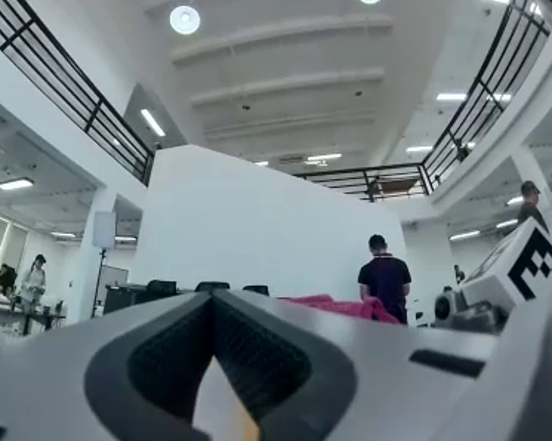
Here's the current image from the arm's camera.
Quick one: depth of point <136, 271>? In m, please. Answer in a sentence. Relative to the camera, point <136, 271> sits at a depth of 3.049 m.
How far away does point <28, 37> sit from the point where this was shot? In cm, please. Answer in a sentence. From the lens, point <28, 37> is about 96.7 cm away.
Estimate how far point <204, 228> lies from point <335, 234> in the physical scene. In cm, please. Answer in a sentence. A string stretched from point <335, 234> to point <204, 228> would measure 185.9 cm.
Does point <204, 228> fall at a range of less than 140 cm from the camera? No.
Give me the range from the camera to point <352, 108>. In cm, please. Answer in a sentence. Looking through the camera, point <352, 108> is about 668.9 cm away.
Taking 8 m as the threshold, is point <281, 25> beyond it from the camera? No.
